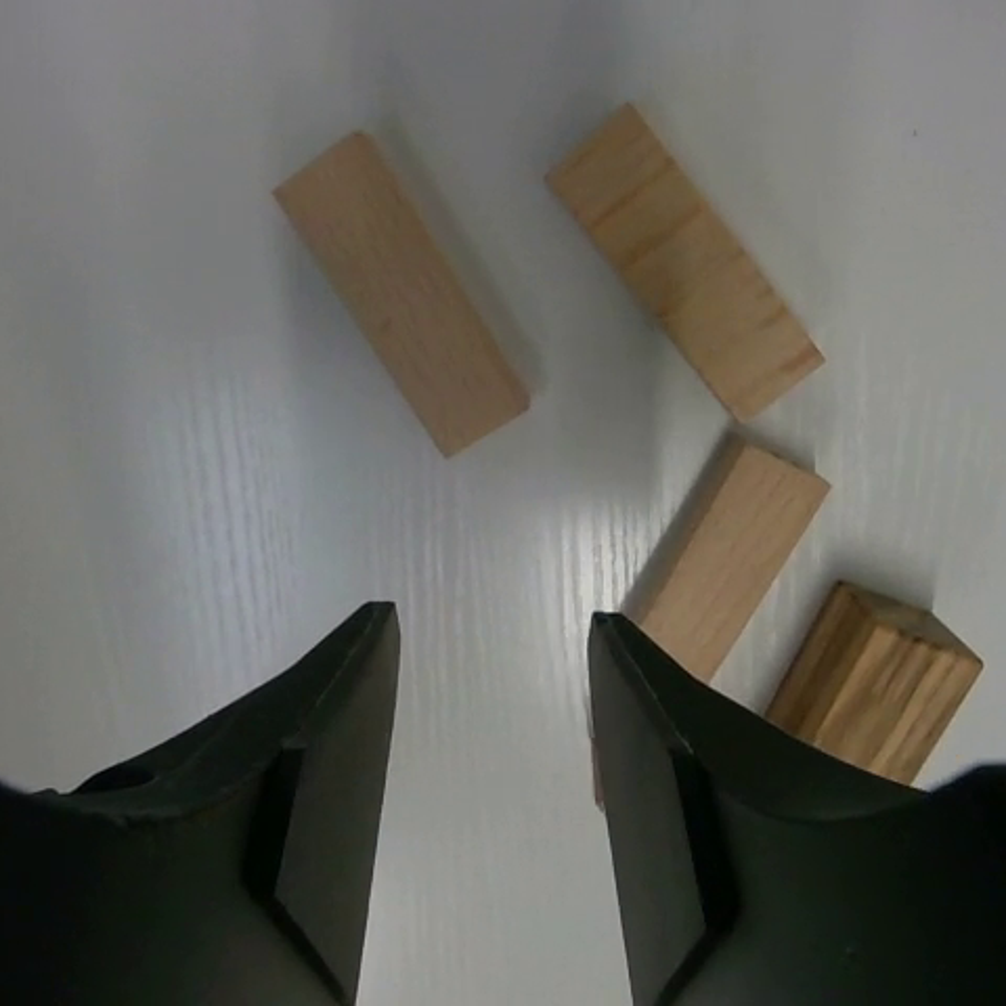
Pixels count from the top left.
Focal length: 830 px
Give me the width of the block at 623,187, please. [inches] Answer in a sentence.
Answer: I'd estimate 1.0 inches.
How much length does the block at 623,187 have, in inches? Tell me briefly.
Answer: About 2.9 inches.
At what distance from the camera does the block at 623,187 appear, in inches? Answer in a sentence.
Answer: It's roughly 7.2 inches from the lens.
